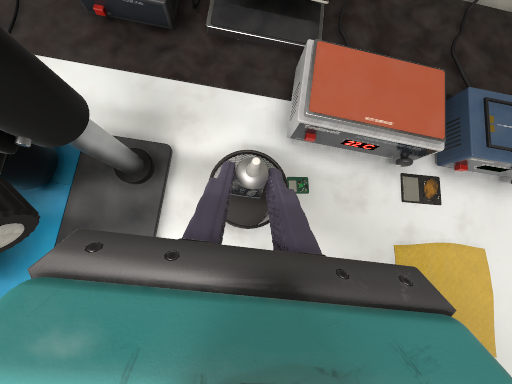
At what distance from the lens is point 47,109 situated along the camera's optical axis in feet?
0.413

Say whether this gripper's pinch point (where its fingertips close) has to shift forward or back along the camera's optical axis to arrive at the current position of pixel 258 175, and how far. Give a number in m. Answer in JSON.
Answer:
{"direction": "back", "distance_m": 0.022}

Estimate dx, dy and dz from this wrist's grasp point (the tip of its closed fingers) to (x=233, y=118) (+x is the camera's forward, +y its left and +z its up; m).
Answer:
(0.123, 0.030, 0.099)

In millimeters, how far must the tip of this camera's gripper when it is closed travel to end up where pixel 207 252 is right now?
139

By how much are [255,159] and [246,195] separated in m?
0.127

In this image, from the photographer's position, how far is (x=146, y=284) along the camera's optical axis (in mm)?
60

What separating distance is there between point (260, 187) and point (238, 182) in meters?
0.022

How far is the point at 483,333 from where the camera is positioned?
32.0cm

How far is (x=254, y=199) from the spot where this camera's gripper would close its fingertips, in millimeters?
107

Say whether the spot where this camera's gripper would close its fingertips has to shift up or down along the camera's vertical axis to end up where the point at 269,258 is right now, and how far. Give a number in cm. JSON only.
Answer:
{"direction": "down", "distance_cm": 3.9}

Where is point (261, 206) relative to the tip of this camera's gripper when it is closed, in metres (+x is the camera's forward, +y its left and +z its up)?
(0.103, -0.013, -0.036)

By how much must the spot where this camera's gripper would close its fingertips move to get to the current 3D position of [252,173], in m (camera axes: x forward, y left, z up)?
(-0.031, -0.002, 0.000)

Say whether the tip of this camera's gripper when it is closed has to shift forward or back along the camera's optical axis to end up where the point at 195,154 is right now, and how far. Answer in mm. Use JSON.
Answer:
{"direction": "forward", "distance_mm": 107}

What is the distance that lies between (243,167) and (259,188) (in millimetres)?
29

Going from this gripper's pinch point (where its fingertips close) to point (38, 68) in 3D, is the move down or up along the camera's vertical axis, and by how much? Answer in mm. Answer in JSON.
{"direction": "up", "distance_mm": 53}

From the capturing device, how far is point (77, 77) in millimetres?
313

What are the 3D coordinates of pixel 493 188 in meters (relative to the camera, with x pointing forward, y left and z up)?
(0.364, -0.405, 0.006)

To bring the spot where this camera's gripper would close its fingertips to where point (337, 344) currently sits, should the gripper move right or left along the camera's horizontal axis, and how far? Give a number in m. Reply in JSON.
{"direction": "right", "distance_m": 0.025}

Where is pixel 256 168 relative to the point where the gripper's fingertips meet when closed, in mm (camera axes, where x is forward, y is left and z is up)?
(-40, -6, 3)

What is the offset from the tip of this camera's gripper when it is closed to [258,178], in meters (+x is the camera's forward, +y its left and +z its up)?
(-0.022, -0.007, -0.003)
